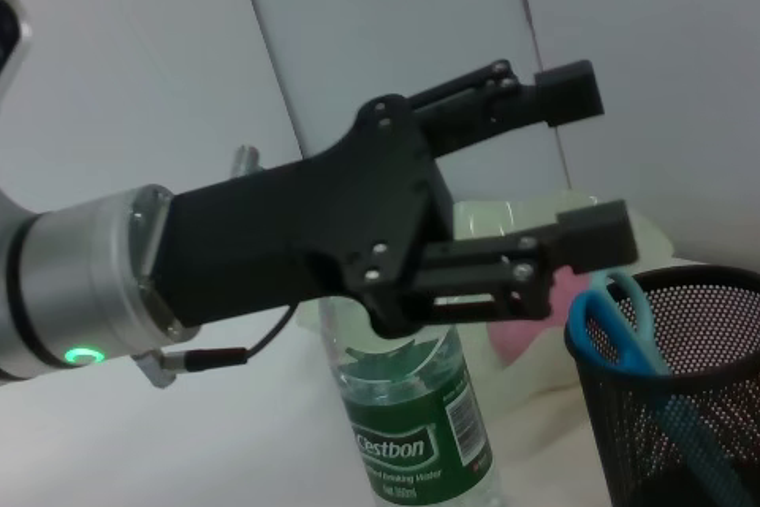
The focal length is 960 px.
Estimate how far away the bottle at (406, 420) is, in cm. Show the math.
Physical size ≈ 5.7 cm
Endpoints: (354, 436), (476, 401)
Size in the image = √((476 − 354)² + (436 − 401)²) = 127 px
Depth = focal length × physical size ÷ size in the image = 960 × 5.7 ÷ 127 = 43.1 cm
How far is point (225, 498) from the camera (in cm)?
53.2
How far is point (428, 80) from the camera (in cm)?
78.6
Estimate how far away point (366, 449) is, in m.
0.437
